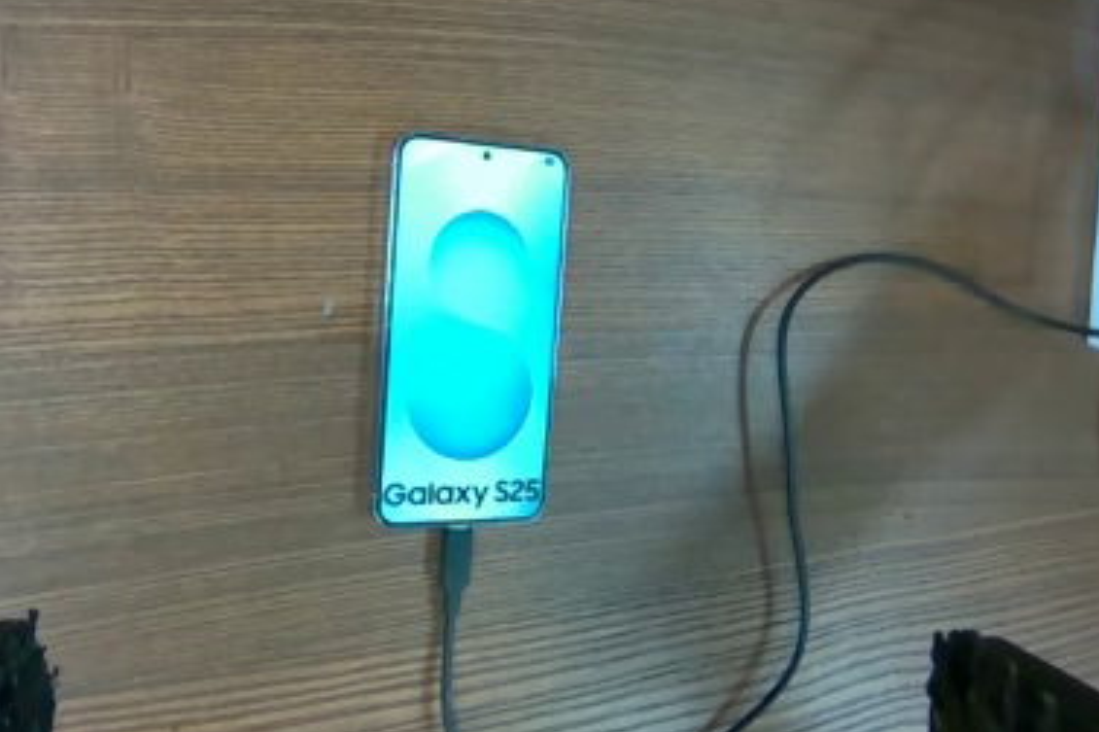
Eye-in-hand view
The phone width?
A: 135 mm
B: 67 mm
B
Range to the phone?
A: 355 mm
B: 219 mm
A
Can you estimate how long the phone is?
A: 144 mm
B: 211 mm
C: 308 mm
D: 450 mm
A
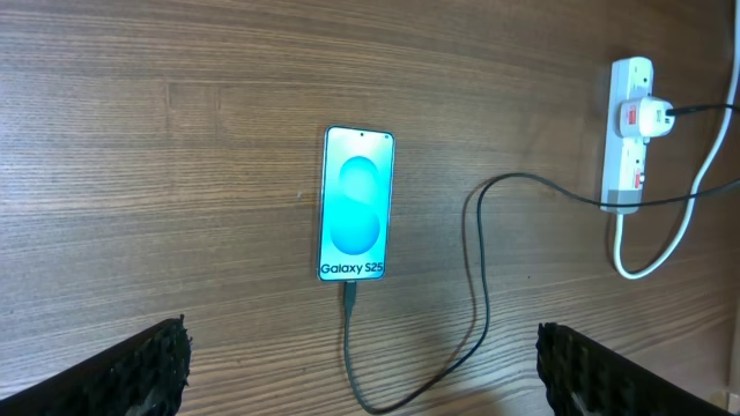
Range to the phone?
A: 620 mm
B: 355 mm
B
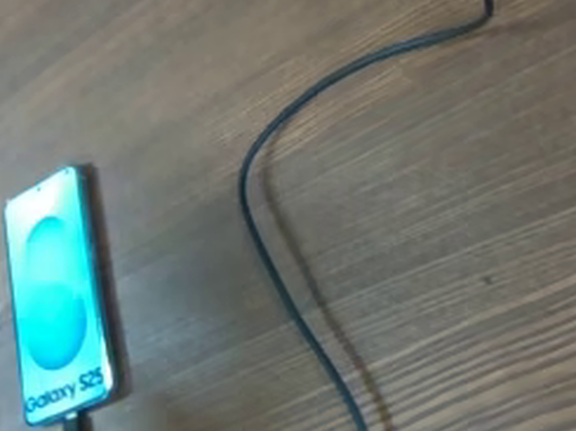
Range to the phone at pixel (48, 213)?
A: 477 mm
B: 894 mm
A
